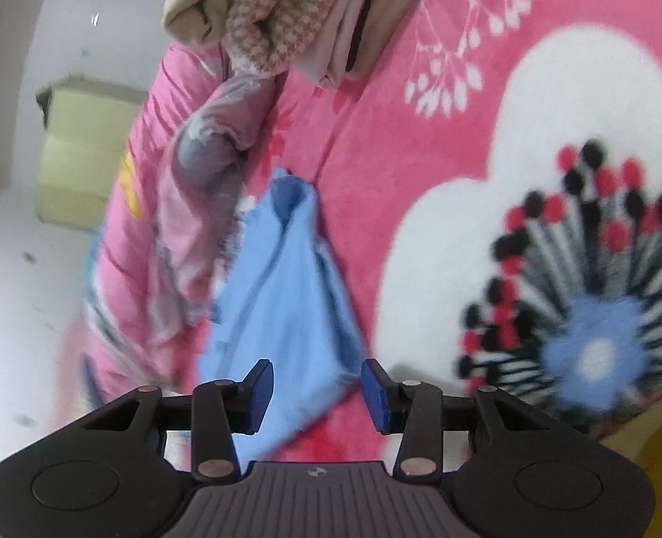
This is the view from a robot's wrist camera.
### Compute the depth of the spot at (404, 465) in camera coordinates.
6.1 cm

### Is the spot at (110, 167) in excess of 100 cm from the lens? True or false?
True

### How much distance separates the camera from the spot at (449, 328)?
15.3 cm

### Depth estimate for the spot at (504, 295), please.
12.9 cm

